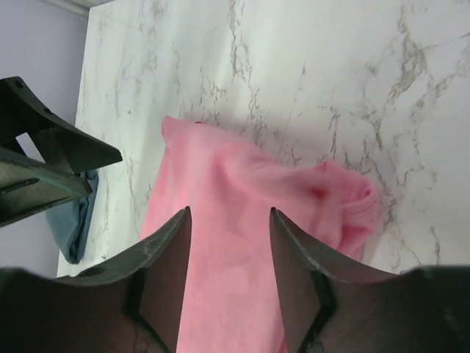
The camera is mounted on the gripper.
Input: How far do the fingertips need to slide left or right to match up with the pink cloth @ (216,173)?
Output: left: 1.0 centimeters
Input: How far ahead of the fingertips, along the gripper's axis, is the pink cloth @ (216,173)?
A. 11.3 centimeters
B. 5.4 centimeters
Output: B
